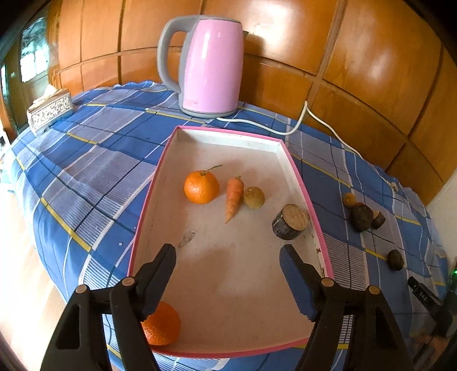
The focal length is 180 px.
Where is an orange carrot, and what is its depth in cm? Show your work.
Position in the image: (235, 186)
Edges: (232, 217), (236, 176)
Size in pixels = √((236 − 232)² + (217 − 176)²) = 41 px
Actual size ≈ 5.0 cm
Distance from the camera = focal length × actual size ÷ size in pixels = 180 × 5.0 ÷ 41 = 22.0 cm
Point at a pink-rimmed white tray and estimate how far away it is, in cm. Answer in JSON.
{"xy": [227, 289], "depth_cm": 14.7}
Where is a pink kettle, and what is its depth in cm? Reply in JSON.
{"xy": [207, 89], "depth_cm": 31.1}
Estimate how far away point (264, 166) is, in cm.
27.2
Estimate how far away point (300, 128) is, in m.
0.424
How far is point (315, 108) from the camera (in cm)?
42.3
